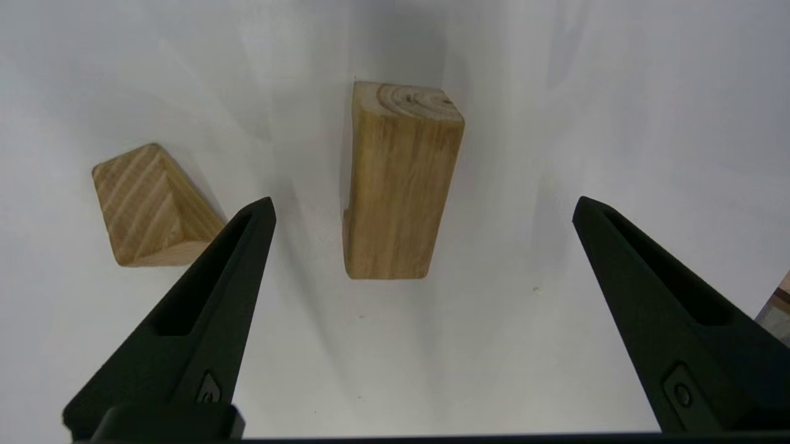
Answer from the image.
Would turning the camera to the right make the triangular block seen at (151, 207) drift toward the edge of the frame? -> yes
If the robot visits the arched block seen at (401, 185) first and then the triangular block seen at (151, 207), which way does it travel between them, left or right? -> left
